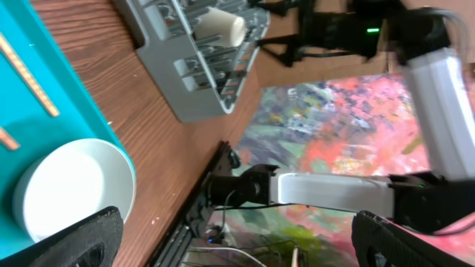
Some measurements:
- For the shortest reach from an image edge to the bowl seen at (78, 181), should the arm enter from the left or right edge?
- Left.
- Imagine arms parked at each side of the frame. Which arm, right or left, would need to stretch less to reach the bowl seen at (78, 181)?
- Left.
